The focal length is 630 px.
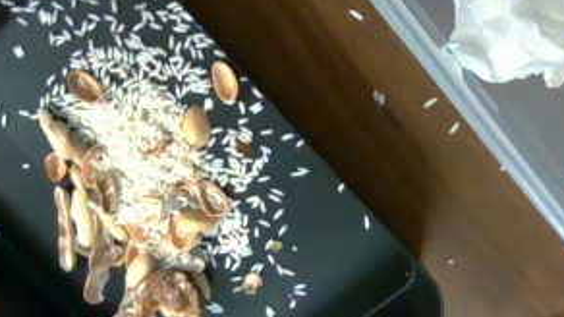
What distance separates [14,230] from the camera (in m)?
0.35

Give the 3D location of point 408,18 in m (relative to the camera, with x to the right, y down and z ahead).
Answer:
(0.057, -0.063, 0.282)

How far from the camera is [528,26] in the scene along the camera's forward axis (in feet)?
0.78

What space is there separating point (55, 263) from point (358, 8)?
21.3 cm

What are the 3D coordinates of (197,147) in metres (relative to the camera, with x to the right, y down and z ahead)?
(-0.042, -0.005, 0.313)

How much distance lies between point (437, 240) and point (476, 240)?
19 millimetres

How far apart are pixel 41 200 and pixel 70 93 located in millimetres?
63

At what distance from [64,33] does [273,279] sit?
163 millimetres

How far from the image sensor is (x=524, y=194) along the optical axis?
0.30m

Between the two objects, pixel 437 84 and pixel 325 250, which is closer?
pixel 437 84

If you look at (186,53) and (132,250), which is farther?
(132,250)

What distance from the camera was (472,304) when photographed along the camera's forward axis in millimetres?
322

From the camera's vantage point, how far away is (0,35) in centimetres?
31.5

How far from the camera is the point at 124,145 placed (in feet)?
1.04

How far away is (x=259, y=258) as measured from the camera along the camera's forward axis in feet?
1.08

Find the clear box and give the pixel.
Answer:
[535,209]

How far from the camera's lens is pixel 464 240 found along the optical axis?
12.32 inches
